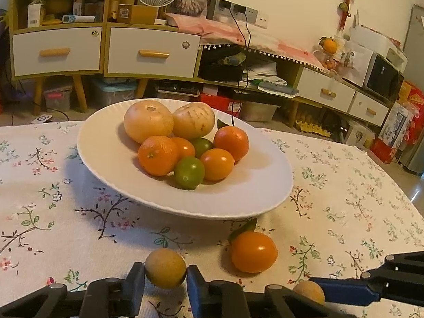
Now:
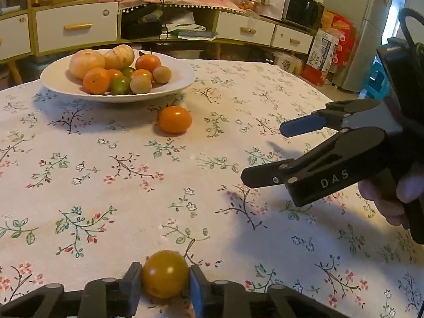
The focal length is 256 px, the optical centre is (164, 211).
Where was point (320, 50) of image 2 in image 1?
[394, 125]
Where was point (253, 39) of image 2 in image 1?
[332, 104]
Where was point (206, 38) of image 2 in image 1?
[286, 95]
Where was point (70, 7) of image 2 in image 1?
[148, 30]
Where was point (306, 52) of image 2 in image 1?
[380, 124]
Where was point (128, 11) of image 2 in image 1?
[210, 48]
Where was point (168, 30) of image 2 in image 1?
[248, 77]
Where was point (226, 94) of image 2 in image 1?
[318, 201]
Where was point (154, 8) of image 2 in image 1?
[237, 51]
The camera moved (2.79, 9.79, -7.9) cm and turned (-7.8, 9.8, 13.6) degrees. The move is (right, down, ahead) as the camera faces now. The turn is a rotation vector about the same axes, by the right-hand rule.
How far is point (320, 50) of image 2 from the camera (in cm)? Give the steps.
Same point in image 1: (394, 125)
Lens distortion: too large to triangulate
Depth ~ 140.0 cm
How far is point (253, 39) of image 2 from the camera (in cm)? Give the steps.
Same point in image 1: (332, 104)
Lens distortion: too large to triangulate
Depth ~ 125.7 cm
